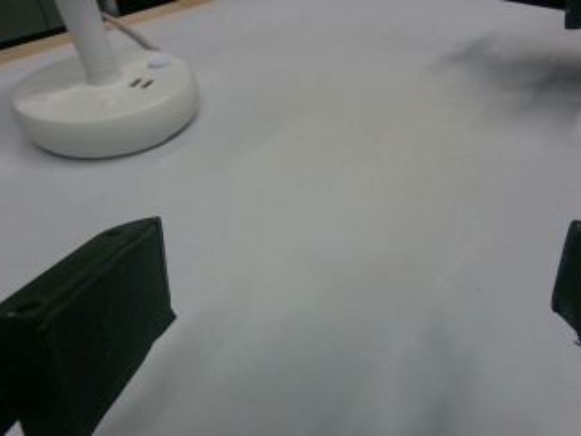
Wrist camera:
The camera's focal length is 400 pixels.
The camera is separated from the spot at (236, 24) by 455 mm.
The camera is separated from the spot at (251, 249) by 203 mm.
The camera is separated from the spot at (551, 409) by 138 mm.
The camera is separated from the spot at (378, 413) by 142 mm.
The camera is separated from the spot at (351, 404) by 145 mm.
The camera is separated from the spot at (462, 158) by 254 mm.
